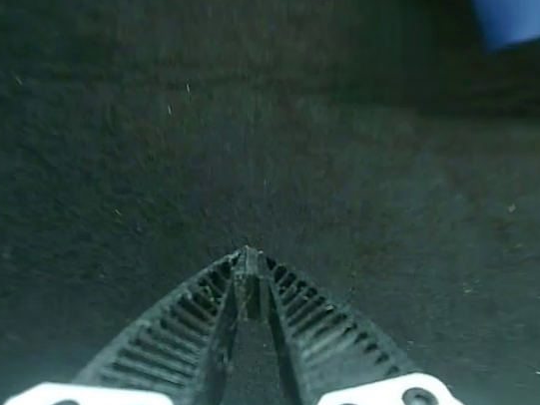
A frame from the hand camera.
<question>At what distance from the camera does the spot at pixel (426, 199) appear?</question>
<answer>about 0.184m</answer>
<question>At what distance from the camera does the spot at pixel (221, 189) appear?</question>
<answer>about 0.182m</answer>
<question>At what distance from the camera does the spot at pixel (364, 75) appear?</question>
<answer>about 0.191m</answer>
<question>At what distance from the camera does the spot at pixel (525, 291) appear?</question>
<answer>about 0.180m</answer>
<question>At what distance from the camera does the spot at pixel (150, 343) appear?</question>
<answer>about 0.093m</answer>
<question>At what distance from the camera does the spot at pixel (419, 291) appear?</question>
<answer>about 0.178m</answer>
